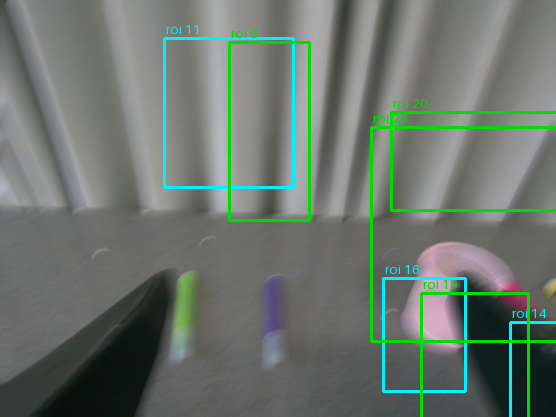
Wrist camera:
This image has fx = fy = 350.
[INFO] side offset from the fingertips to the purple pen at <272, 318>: Left by 1.6cm.
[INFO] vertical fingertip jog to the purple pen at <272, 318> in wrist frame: Down by 26.7cm.
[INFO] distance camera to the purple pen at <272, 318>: 44.1cm.
